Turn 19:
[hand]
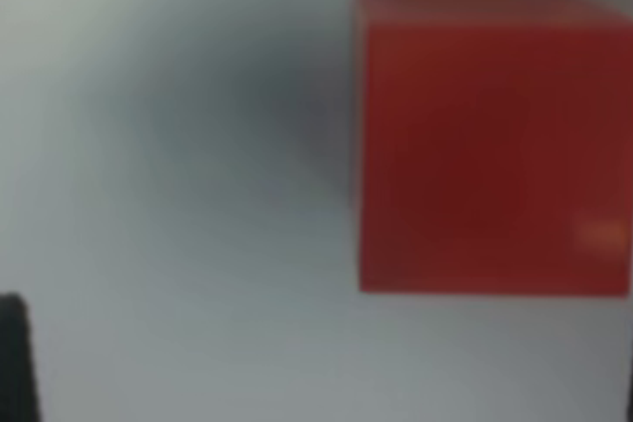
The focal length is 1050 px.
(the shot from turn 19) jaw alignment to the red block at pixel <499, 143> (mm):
25 right, 11 up
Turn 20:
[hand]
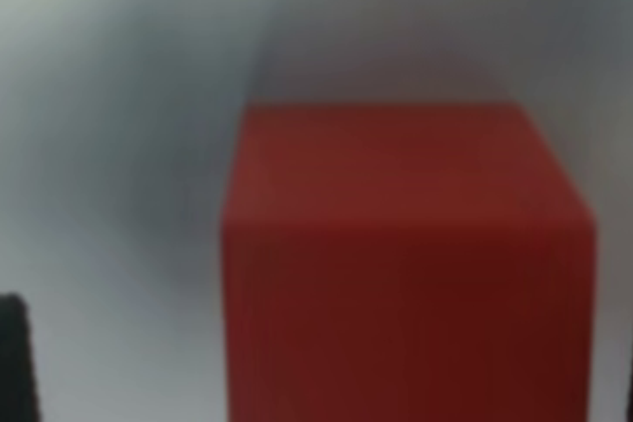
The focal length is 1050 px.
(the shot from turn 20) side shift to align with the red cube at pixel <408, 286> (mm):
8 right
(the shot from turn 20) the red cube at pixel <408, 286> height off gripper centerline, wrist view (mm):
15 up
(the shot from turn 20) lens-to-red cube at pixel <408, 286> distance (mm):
103
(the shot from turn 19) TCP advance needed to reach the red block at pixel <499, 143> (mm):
29
